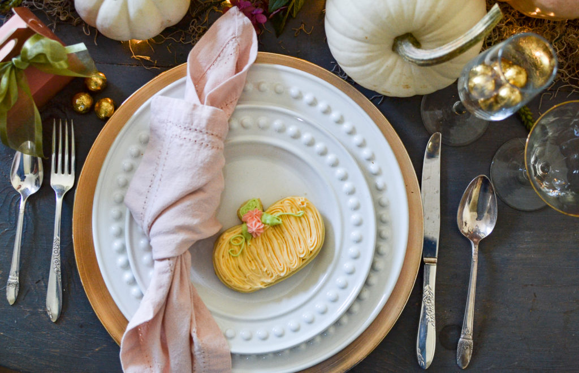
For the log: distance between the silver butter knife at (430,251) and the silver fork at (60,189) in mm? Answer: 359 mm
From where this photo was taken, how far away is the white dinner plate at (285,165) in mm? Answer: 599 mm
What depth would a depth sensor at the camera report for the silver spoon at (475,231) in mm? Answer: 598 mm
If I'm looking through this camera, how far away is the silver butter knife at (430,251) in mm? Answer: 589 mm
